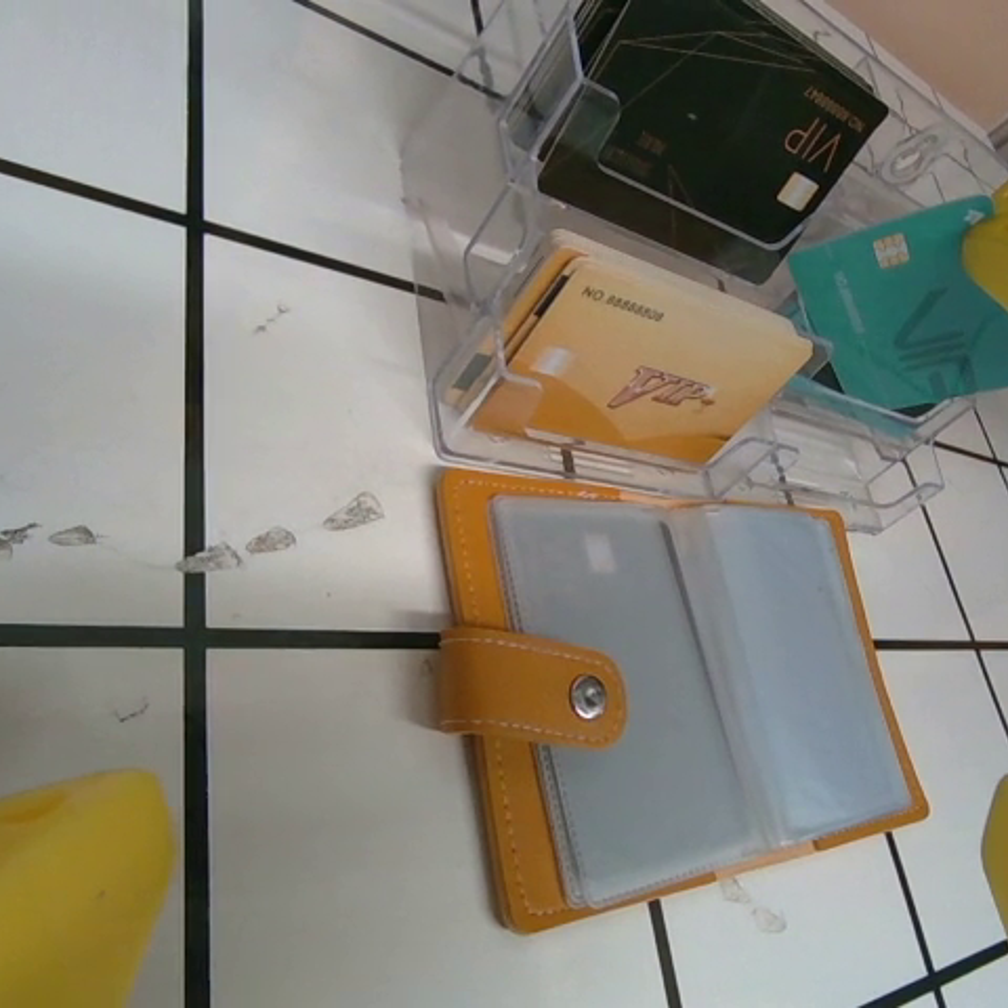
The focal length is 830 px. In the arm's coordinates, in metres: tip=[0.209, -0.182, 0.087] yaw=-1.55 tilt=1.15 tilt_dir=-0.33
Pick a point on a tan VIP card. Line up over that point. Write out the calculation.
Tan VIP card: at (639, 362)
Where the gripper would land: (305, 891)
Error right in the picture ≈ 0.051 m
Error up in the picture ≈ 0.125 m
Picture right, in the arm's axes = (cos(yaw), sin(yaw)) = (cos(-1.55), sin(-1.55)) = (0.021, -1.000)
Picture up, in the arm's axes = (-sin(yaw), cos(yaw)) = (1.000, 0.021)
Move = error right × picture right + error up × picture up = 0.051 × (0.021, -1.000) + 0.125 × (1.000, 0.021) = (0.126, -0.048) m
Goal = tip + move = (0.209, -0.182) + (0.126, -0.048) = (0.335, -0.230) m
Distance to move = √(0.126² + (-0.048)²) = 0.135 m
Already lined up (within 0.02 m)? 0.135 ≥ 0.02, so no
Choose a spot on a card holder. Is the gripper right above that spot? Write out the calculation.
Card holder: at (712, 618)
Where the gripper would land: (305, 891)
Error right in the picture ≈ 0.098 m
Error up in the picture ≈ 0.076 m
Picture right, in the arm's axes = (cos(yaw), sin(yaw)) = (cos(-1.55), sin(-1.55)) = (0.021, -1.000)
Picture up, in the arm's axes = (-sin(yaw), cos(yaw)) = (1.000, 0.021)
Move = error right × picture right + error up × picture up = 0.098 × (0.021, -1.000) + 0.076 × (1.000, 0.021) = (0.078, -0.096) m
Goal = tip + move = (0.209, -0.182) + (0.078, -0.096) = (0.287, -0.278) m
Distance to move = √(0.078² + (-0.096)²) = 0.124 m
Lined up (within 0.02 m)? 0.124 ≥ 0.02, so no
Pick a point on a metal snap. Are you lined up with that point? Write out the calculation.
Metal snap: at (586, 691)
Where the gripper would land: (305, 891)
Error right in the picture ≈ 0.048 m
Error up in the picture ≈ 0.041 m
Picture right, in the arm's axes = (cos(yaw), sin(yaw)) = (cos(-1.55), sin(-1.55)) = (0.021, -1.000)
Picture up, in the arm's axes = (-sin(yaw), cos(yaw)) = (1.000, 0.021)
Move = error right × picture right + error up × picture up = 0.048 × (0.021, -1.000) + 0.041 × (1.000, 0.021) = (0.042, -0.047) m
Goal = tip + move = (0.209, -0.182) + (0.042, -0.047) = (0.251, -0.229) m
Distance to move = √(0.042² + (-0.047)²) = 0.063 m
Lined up (within 0.02 m)? 0.063 ≥ 0.02, so no
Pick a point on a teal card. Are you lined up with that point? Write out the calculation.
Teal card: at (880, 320)
Where the gripper would land: (305, 891)
Error right in the picture ≈ 0.131 m
Error up in the picture ≈ 0.168 m
Picture right, in the arm's axes = (cos(yaw), sin(yaw)) = (cos(-1.55), sin(-1.55)) = (0.021, -1.000)
Picture up, in the arm's axes = (-sin(yaw), cos(yaw)) = (1.000, 0.021)
Move = error right × picture right + error up × picture up = 0.131 × (0.021, -1.000) + 0.168 × (1.000, 0.021) = (0.171, -0.127) m
Goal = tip + move = (0.209, -0.182) + (0.171, -0.127) = (0.380, -0.309) m
Distance to move = √(0.171² + (-0.127)²) = 0.213 m
Lined up (within 0.02 m)? 0.213 ≥ 0.02, so no
